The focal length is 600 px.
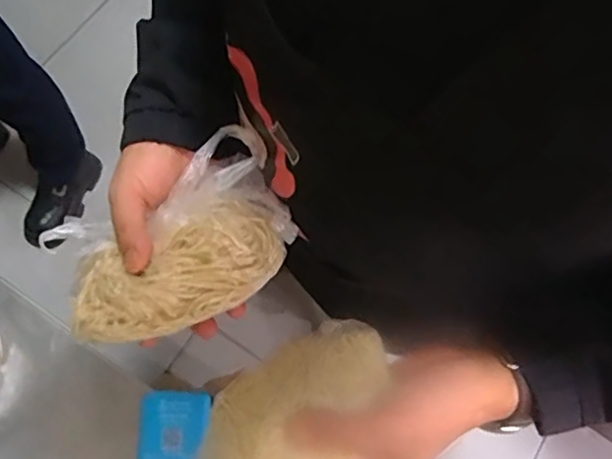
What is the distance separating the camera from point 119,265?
1.292 feet

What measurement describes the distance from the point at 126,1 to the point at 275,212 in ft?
5.086

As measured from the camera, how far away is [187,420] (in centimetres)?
58.2

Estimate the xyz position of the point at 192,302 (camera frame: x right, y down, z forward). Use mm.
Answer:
(-74, 48, 393)

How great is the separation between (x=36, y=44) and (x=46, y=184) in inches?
17.92

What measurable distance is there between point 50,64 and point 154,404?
131.1cm

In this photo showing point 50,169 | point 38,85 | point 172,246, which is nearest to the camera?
point 172,246

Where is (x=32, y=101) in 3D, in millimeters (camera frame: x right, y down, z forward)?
(-548, -255, 1202)

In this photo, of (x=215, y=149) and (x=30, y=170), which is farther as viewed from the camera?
(x=30, y=170)

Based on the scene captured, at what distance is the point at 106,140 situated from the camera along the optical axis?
5.799 feet

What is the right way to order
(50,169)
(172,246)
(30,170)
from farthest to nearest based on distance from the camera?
(30,170) → (50,169) → (172,246)

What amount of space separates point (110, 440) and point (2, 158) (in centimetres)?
92.3

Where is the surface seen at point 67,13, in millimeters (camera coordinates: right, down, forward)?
(-643, -583, 1620)

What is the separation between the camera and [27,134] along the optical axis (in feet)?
4.096

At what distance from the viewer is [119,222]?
0.390 metres

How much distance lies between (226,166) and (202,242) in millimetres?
54

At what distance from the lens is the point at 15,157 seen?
1.491m

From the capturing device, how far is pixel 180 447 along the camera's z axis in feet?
1.867

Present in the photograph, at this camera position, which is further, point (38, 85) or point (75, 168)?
point (75, 168)

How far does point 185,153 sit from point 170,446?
0.302 metres

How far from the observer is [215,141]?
408 mm

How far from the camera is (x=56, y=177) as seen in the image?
4.476ft
